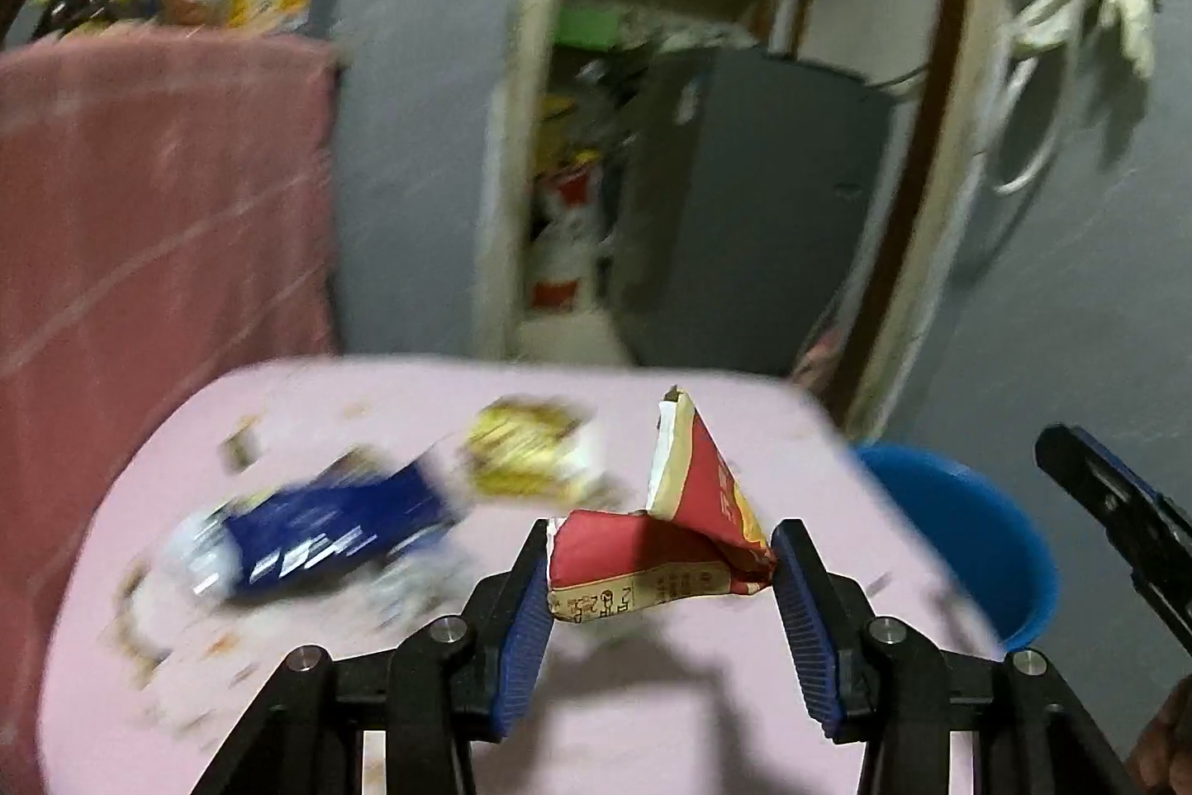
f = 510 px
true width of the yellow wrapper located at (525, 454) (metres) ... 0.07
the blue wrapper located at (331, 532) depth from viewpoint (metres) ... 0.16
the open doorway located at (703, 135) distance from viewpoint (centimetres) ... 93
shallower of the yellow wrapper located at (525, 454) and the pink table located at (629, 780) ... pink table
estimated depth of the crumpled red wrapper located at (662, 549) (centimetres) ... 11
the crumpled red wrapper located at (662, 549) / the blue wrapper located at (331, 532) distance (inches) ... 6
